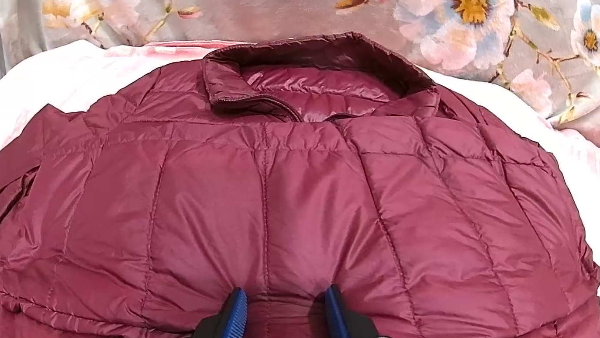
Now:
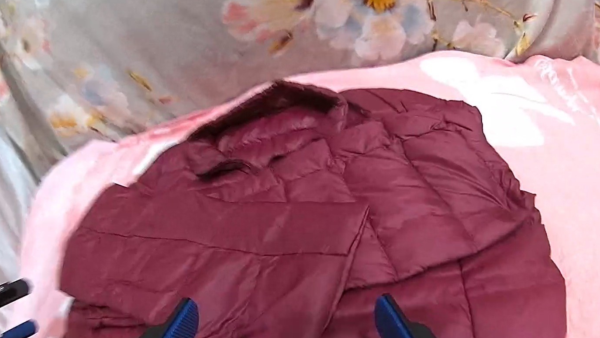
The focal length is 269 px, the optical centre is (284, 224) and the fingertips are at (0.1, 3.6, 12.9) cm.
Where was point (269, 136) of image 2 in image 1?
[320, 90]
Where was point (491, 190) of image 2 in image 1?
[574, 253]
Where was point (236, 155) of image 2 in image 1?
[275, 97]
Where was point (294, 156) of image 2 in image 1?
[374, 125]
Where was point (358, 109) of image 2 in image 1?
[441, 105]
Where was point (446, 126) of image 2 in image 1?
[543, 165]
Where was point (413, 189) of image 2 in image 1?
[520, 222]
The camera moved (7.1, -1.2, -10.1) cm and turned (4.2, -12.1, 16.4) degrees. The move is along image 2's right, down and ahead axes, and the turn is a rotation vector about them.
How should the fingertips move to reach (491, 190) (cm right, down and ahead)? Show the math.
Same point in image 1: (574, 253)
Lens distortion: too large to triangulate
Depth ≈ 16.4 cm
Right of the camera ≈ 16.2 cm
Down from the camera ≈ -2.6 cm
From the fingertips = (right, down, depth) - fingertips = (16.2, -2.6, 16.4) - (0.1, 3.6, 12.9) = (16.1, -6.2, 3.5) cm
Between the fingers? no
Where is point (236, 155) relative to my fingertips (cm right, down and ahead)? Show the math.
Same point in image 1: (275, 97)
Lens distortion: small
With the camera's turn undone = (275, 97) rotated by (-4.2, 12.1, -16.4) degrees = (299, 119)
Disparity in x = 299 - 236 = 63 px
Pixels from centre = 299 - 284 = 15 px
Depth = (focal length * move right - pixels from centre * move ahead) / disparity = (269 * 7.1 - 15 * (-10.1)) / 63 = (1909.9 - (-151.5)) / 63 = 2061.4 / 63 = 32.7 cm
Right of the camera ≈ -6.0 cm
Down from the camera ≈ -8.6 cm
From the fingertips = (right, down, depth) - fingertips = (-6.0, -8.6, 32.7) - (0.1, 3.6, 12.9) = (-6.1, -12.2, 19.8) cm
Between the fingers? no
